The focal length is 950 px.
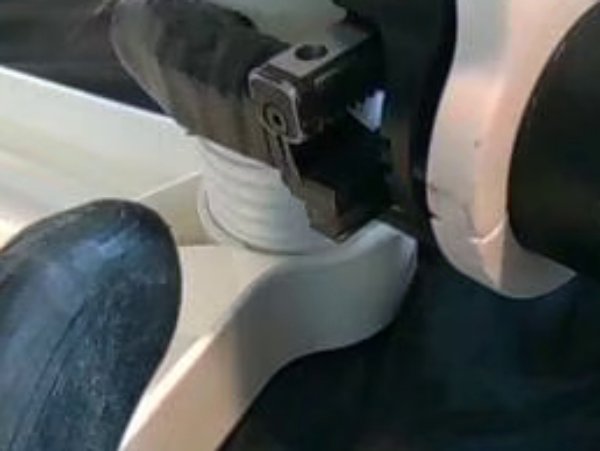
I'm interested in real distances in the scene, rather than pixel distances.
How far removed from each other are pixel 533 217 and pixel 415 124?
23 mm

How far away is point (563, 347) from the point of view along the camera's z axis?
0.20 metres

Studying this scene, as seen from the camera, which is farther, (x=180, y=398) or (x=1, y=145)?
(x=1, y=145)

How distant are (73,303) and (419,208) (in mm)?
84

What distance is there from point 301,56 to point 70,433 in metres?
0.09

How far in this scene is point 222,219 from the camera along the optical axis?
0.20 m

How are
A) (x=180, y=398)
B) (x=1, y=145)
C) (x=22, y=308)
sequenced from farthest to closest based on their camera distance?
(x=1, y=145) → (x=180, y=398) → (x=22, y=308)

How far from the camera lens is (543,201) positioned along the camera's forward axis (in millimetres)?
138

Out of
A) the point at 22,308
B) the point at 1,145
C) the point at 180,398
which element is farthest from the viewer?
the point at 1,145

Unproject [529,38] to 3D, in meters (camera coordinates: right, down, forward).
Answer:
(0.032, -0.026, 0.130)

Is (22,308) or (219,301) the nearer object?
(22,308)

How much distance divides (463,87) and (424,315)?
0.293 ft

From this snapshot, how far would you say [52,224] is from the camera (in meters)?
0.09

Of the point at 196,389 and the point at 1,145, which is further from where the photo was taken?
the point at 1,145

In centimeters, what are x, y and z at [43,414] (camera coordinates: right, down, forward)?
(-1.8, 1.4, 6.9)

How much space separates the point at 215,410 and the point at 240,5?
79 millimetres

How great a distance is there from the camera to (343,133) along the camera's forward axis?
0.16m

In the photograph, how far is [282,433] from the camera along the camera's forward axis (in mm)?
196

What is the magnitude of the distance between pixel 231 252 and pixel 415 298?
4.5cm

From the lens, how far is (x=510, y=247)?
14.9 centimetres

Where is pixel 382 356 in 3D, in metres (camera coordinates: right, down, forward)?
(0.018, 0.029, 0.208)

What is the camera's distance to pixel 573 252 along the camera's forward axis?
0.14 metres

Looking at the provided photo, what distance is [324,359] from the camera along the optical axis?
211mm
